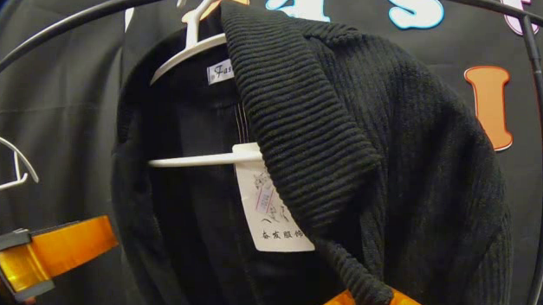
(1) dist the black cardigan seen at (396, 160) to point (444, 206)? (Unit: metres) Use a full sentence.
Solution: The direct distance between the black cardigan seen at (396, 160) and point (444, 206) works out to 0.036 meters.
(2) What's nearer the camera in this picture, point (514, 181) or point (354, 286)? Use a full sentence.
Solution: Weighing point (514, 181) against point (354, 286) for camera distance, the nearer is point (354, 286).
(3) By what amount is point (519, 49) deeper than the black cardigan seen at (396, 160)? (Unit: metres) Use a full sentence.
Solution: The offset in depth of point (519, 49) relative to the black cardigan seen at (396, 160) is 0.483 meters.
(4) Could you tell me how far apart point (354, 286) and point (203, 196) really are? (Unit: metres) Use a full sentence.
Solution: The distance of point (354, 286) from point (203, 196) is about 0.160 meters.
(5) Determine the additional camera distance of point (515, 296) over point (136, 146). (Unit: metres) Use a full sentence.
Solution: In this image, point (515, 296) is behind point (136, 146) by roughly 0.391 meters.
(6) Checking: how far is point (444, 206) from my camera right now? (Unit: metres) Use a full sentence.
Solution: Point (444, 206) lies at roughly 0.110 meters from the camera.
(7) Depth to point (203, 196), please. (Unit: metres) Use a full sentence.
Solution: The camera is separated from point (203, 196) by 0.229 meters.
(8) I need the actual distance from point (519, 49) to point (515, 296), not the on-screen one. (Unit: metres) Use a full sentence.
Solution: Point (519, 49) and point (515, 296) are 1.125 meters apart.
